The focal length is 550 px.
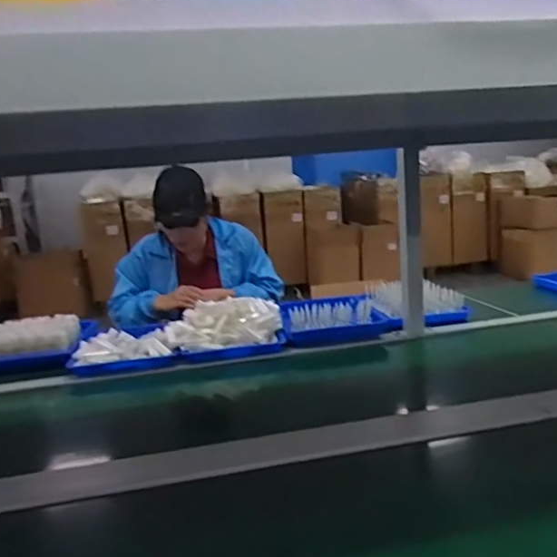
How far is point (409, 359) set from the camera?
4.386ft

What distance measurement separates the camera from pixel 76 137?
1.235 meters

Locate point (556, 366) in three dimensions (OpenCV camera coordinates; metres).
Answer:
(1.027, 0.324, 2.020)

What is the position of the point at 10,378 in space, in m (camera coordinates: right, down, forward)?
(-0.580, 0.217, 1.206)

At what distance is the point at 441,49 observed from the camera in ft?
1.150

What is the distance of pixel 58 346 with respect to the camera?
1310 millimetres

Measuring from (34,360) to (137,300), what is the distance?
45.1cm

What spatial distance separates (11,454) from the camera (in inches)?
49.39

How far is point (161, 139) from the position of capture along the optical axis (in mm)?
1354

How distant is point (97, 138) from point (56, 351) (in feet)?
1.623

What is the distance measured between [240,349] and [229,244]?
560mm

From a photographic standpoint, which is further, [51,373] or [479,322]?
[479,322]

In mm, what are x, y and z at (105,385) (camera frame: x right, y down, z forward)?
(-388, 240, 1246)

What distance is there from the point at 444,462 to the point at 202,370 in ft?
2.120

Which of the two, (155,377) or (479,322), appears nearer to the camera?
(155,377)

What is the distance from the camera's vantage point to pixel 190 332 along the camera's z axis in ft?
4.178

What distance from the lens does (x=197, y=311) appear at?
1.313 meters

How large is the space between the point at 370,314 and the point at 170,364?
0.492 metres

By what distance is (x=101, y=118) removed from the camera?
122.8 centimetres

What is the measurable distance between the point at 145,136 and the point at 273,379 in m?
0.657

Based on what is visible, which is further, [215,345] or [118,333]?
[118,333]
